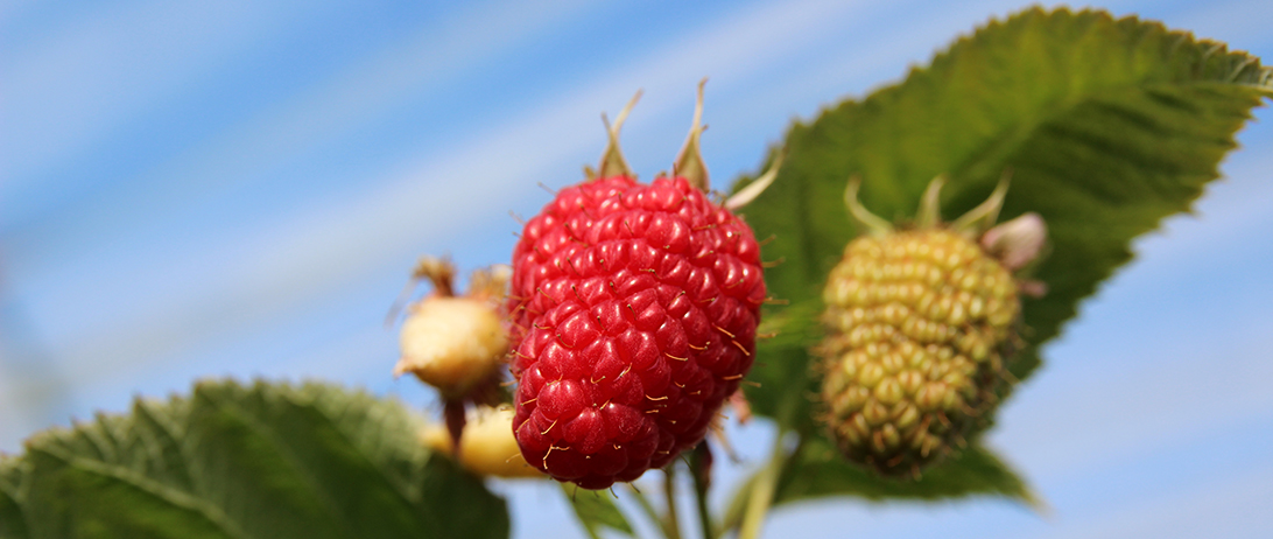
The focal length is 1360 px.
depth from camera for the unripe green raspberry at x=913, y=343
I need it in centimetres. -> The depth is 12.0 centimeters.
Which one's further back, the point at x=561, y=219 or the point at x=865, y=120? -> The point at x=865, y=120, it's more distant.
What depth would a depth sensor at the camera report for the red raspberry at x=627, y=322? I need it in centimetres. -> Somewhere near 9.6 centimeters.
